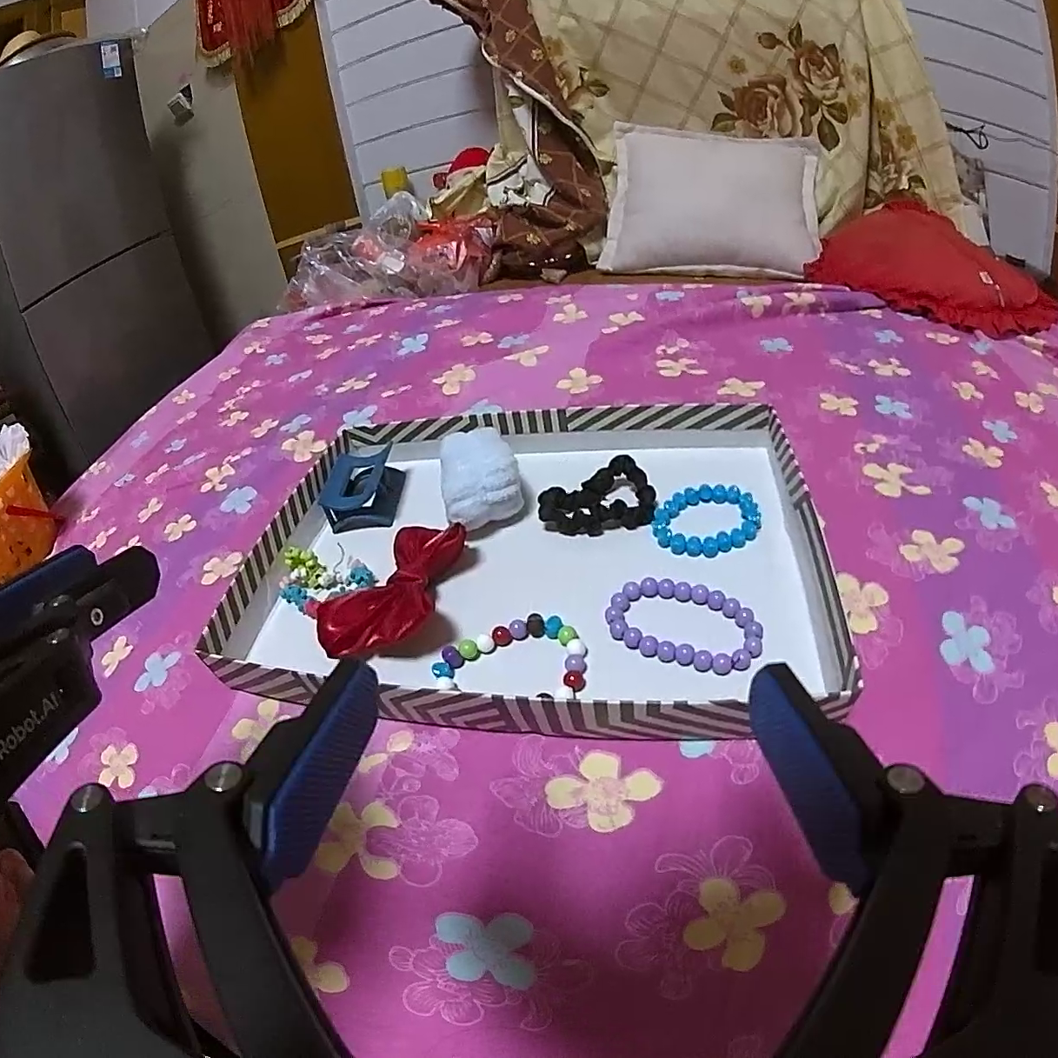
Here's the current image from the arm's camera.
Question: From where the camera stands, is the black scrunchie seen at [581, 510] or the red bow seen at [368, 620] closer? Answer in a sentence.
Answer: Between the black scrunchie seen at [581, 510] and the red bow seen at [368, 620], the lens is nearest to the red bow.

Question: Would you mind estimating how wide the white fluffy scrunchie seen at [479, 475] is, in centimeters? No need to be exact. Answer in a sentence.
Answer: The white fluffy scrunchie seen at [479, 475] is approximately 5cm in width.

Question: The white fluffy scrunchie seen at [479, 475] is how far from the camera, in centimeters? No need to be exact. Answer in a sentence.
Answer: The distance between the lens and the white fluffy scrunchie seen at [479, 475] is 31cm.

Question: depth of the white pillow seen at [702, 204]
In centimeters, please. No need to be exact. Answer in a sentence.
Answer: The z-distance from the camera to the white pillow seen at [702, 204] is 81cm.

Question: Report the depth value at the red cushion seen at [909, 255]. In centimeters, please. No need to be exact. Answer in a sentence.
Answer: Measured from the camera, the red cushion seen at [909, 255] is 58cm away.

